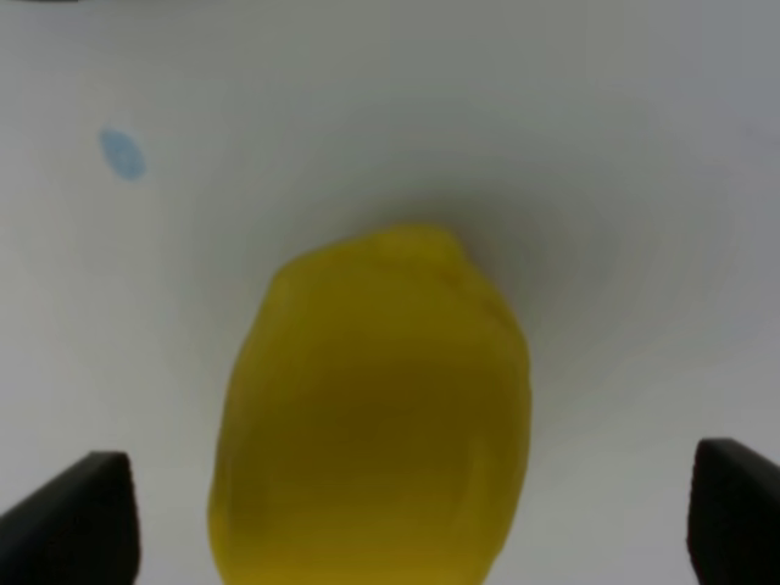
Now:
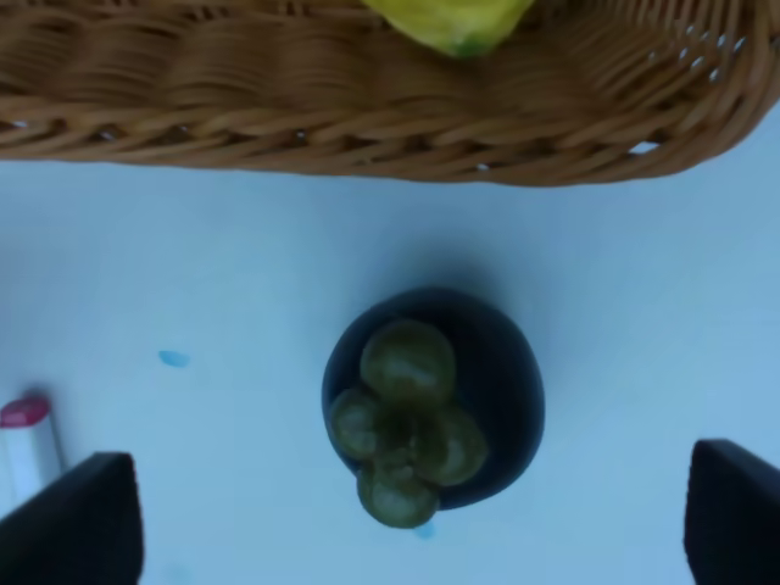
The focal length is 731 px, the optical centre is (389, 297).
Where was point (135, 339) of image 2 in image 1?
out of view
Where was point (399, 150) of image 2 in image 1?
out of view
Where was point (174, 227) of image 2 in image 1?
out of view
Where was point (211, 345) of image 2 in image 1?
out of view
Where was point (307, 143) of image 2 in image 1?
out of view
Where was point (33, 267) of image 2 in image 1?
out of view
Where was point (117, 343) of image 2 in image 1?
out of view
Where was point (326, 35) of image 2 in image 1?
out of view
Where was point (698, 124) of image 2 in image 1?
out of view
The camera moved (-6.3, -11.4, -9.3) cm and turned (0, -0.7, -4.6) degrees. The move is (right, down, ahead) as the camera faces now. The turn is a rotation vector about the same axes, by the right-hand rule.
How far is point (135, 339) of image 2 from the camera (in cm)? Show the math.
Match in image 1: out of view, so can't triangulate
Depth by eye ~ 23.7 cm
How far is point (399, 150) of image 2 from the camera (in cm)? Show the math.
Match in image 1: out of view, so can't triangulate
Depth by eye ~ 15.1 cm
